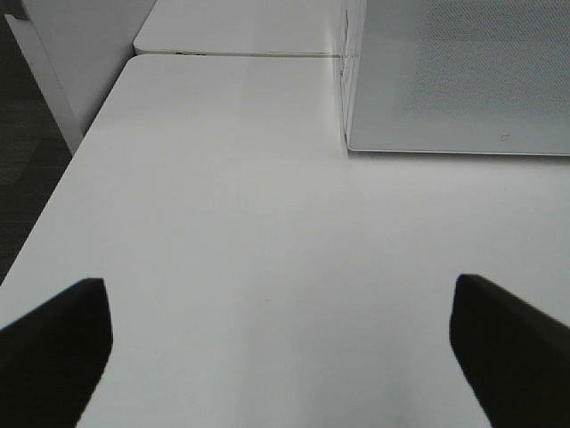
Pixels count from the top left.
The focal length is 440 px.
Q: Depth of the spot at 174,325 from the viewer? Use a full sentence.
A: The range from the camera to the spot at 174,325 is 38 cm.
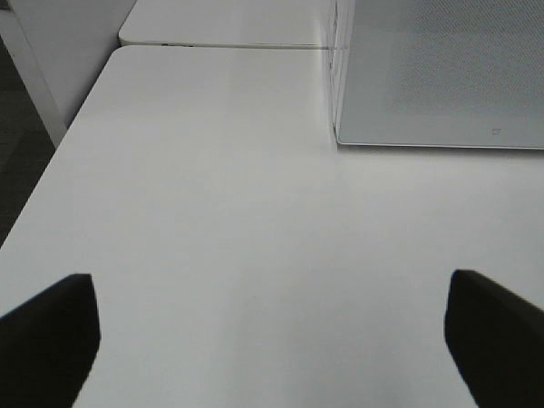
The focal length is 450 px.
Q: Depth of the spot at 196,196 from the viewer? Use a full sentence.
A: The range from the camera to the spot at 196,196 is 48 cm.
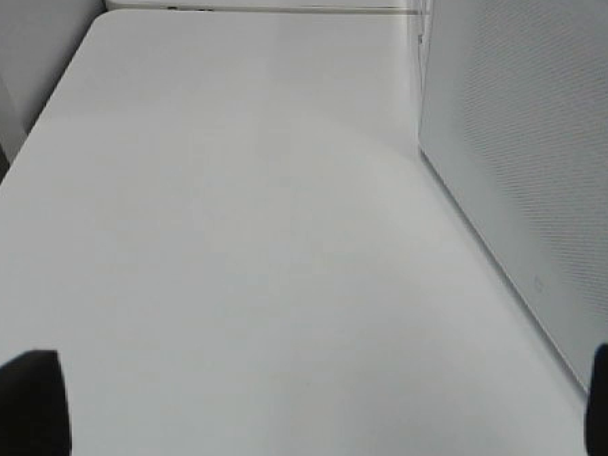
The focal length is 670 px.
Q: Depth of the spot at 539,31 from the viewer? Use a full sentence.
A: The range from the camera to the spot at 539,31 is 33 cm.
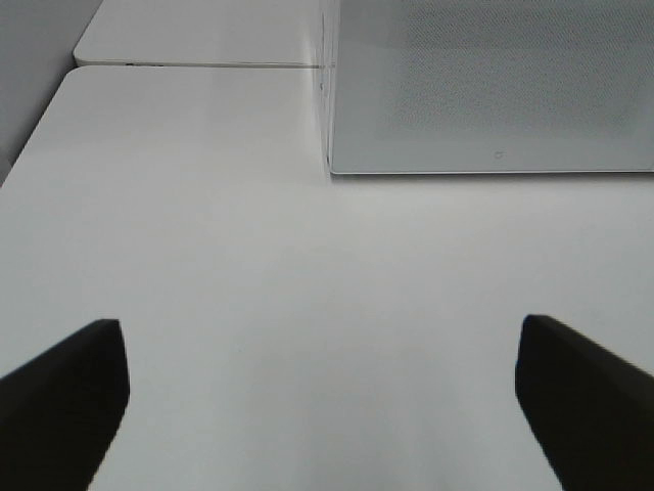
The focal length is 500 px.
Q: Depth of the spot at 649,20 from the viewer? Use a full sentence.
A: The range from the camera to the spot at 649,20 is 43 cm.
